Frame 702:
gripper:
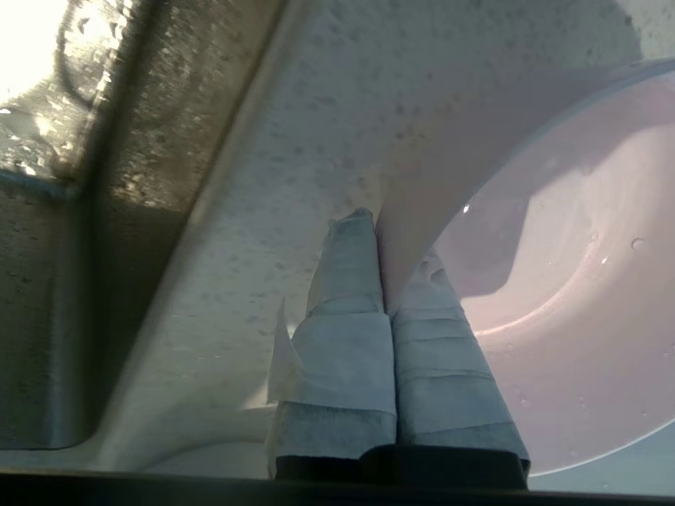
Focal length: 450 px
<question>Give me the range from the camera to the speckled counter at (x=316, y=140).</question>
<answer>14.2 cm</answer>
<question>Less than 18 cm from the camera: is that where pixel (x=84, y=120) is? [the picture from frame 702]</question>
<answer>no</answer>
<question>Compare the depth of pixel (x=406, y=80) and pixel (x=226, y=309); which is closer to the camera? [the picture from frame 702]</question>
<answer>pixel (x=406, y=80)</answer>
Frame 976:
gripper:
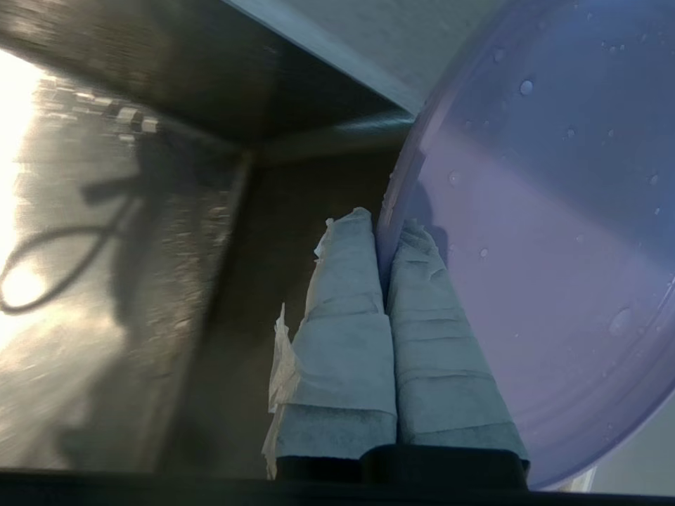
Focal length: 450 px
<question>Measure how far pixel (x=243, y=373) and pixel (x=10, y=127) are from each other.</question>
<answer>24.4 cm</answer>
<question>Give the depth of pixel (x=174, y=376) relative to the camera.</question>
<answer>40.3 cm</answer>
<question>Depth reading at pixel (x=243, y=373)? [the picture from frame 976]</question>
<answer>33.0 cm</answer>
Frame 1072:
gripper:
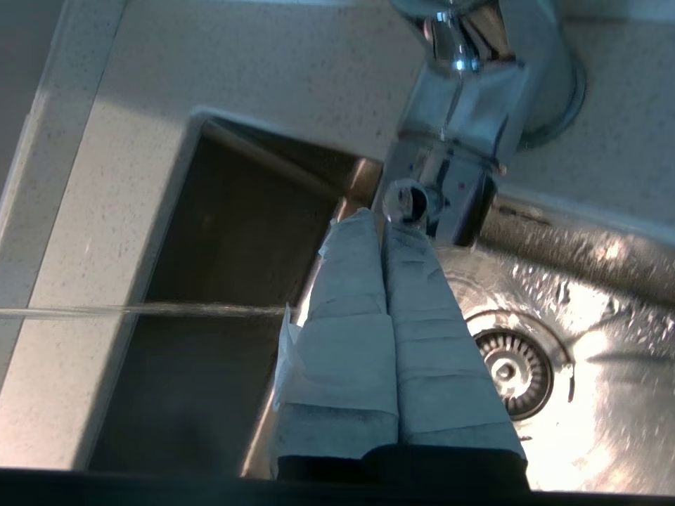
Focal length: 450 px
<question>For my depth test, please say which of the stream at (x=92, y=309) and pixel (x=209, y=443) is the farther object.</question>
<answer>pixel (x=209, y=443)</answer>
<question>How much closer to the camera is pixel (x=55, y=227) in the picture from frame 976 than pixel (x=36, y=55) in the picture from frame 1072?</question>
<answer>9.4 cm</answer>
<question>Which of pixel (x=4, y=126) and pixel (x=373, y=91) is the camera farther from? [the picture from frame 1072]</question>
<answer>pixel (x=4, y=126)</answer>
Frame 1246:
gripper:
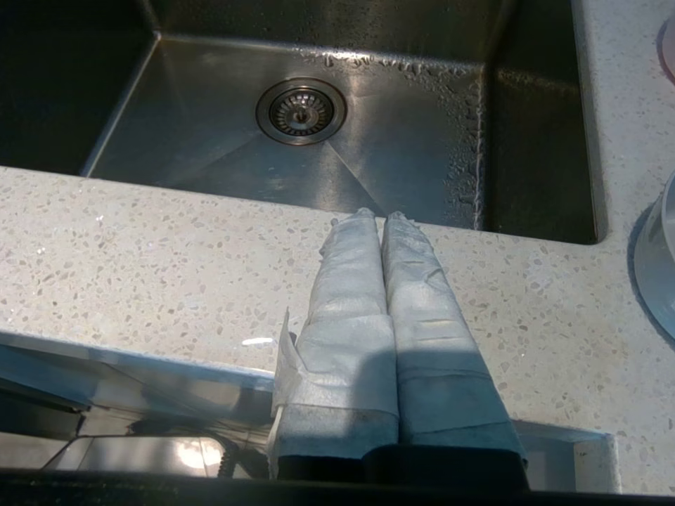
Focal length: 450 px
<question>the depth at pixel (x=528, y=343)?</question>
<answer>21.8 cm</answer>
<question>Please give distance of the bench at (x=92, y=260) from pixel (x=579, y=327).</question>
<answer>25.4 cm</answer>
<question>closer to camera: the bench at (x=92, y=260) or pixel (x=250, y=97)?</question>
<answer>the bench at (x=92, y=260)</answer>
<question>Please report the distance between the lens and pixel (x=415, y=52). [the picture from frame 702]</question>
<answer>13.9 cm</answer>
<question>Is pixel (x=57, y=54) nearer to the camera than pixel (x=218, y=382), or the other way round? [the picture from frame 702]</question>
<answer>pixel (x=218, y=382)</answer>
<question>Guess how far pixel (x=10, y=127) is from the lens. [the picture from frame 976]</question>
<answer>32.1 cm</answer>
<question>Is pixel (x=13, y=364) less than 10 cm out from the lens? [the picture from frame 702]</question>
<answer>no</answer>
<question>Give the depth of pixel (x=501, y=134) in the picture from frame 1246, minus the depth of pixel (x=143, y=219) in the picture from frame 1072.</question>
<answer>10.3 cm</answer>
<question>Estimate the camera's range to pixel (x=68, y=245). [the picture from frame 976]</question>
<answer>35.1 cm</answer>
